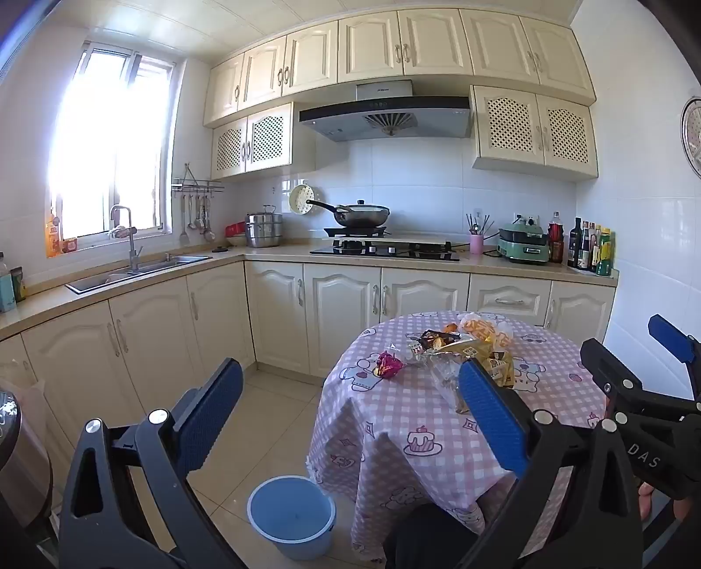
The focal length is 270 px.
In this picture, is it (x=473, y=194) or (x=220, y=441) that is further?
(x=473, y=194)

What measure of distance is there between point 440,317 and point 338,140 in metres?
1.489

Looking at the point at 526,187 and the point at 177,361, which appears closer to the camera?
the point at 177,361

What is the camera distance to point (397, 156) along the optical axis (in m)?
1.616

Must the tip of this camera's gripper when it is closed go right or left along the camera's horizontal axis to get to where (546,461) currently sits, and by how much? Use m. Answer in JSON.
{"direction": "right", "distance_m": 0.056}

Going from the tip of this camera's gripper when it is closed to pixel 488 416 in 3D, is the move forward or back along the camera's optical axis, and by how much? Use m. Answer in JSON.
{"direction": "back", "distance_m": 0.044}

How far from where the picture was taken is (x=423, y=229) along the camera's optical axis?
1665 mm

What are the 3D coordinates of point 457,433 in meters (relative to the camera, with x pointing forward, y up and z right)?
(0.306, -0.202, 0.145)

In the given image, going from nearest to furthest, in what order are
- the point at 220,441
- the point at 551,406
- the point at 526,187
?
the point at 551,406 < the point at 220,441 < the point at 526,187

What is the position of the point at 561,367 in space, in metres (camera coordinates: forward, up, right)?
(0.419, -0.173, 0.442)

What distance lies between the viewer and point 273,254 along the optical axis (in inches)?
57.56

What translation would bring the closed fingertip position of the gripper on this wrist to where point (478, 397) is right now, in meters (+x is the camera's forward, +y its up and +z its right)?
(-0.034, -0.012, 0.054)

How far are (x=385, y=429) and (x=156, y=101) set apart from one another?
2.333m

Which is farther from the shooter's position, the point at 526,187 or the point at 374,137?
the point at 374,137

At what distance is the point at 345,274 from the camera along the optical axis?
4.301 feet

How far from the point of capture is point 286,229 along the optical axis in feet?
6.582

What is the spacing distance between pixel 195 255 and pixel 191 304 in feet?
1.691

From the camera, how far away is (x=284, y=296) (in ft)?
4.832

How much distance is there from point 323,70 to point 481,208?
1.271 metres

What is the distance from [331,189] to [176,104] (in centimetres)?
137.5

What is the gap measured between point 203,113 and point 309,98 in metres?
0.911

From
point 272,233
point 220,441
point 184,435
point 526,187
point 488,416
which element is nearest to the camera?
point 184,435

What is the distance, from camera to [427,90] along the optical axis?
47.68 inches

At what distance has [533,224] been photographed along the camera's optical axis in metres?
1.385

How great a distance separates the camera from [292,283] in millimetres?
1432

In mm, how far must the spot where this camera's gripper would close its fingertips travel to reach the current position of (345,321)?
1255

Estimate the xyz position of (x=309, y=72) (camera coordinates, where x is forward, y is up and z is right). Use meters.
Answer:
(1.236, 1.267, -0.245)
